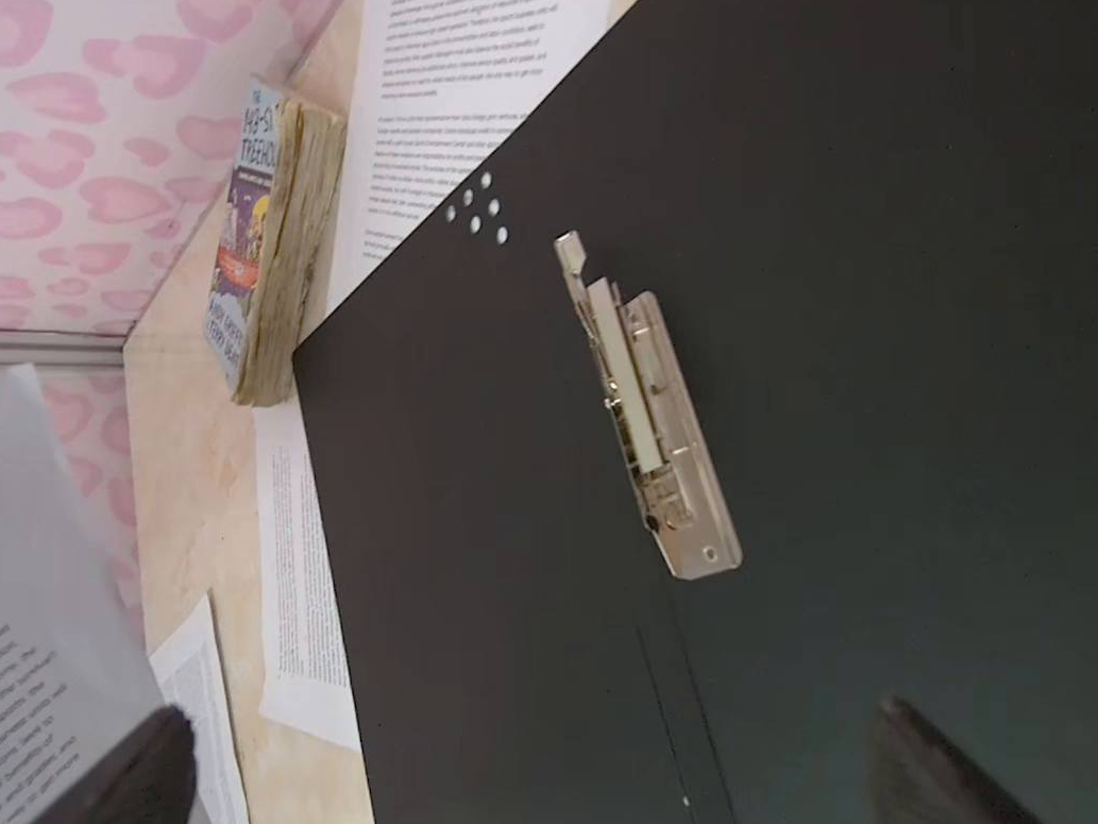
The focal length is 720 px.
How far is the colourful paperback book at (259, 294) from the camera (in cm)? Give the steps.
Actual size ≈ 19.2 cm
Edge pixels: (235, 401), (303, 104)
Size in pixels = √((303 − 235)² + (401 − 104)²) = 305 px
Distance from the camera = focal length × actual size ÷ size in pixels = 720 × 19.2 ÷ 305 = 45.3 cm
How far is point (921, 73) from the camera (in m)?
0.211
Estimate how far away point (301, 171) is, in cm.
45.3
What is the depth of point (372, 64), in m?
0.440
